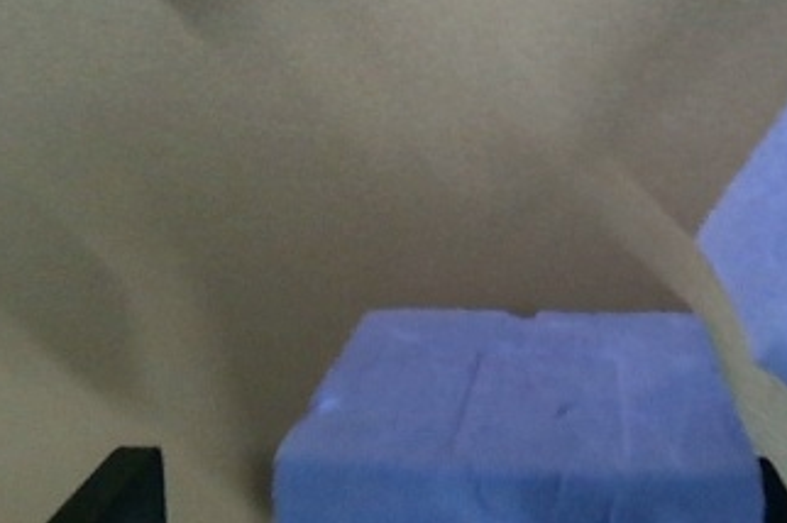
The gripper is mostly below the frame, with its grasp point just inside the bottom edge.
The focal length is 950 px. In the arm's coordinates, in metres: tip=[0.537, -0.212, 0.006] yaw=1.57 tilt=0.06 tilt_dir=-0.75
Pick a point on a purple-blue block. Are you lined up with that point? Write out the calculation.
Purple-blue block: pixel (521, 502)
Where the gripper would land: (444, 505)
Gap right in the picture ≈ 0.015 m
Gap up in the picture ≈ 0.025 m
Picture right, in the arm's axes = (cos(yaw), sin(yaw)) = (cos(1.57), sin(1.57)) = (0.001, 1.000)
Picture up, in the arm's axes = (-sin(yaw), cos(yaw)) = (-1.000, 0.001)
Move = gap right × picture right + gap up × picture up = 0.015 × (0.001, 1.000) + 0.025 × (-1.000, 0.001) = (-0.025, 0.015) m
Goal = tip + move = (0.537, -0.212) + (-0.025, 0.015) = (0.512, -0.197) m
Length of the move = √((-0.025)² + 0.015²) = 0.029 m
Lined up (within 0.02 m)? 0.029 ≥ 0.02, so no
